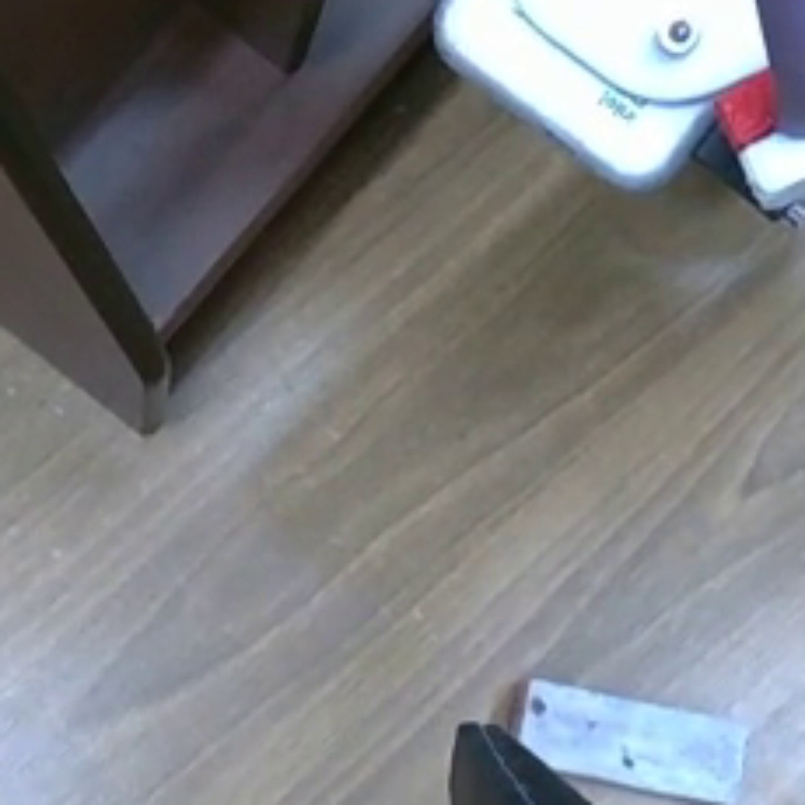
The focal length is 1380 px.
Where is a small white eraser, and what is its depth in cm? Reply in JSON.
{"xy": [635, 740], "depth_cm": 32.5}
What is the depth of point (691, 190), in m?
0.361
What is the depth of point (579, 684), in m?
0.338
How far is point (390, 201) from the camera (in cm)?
35.4
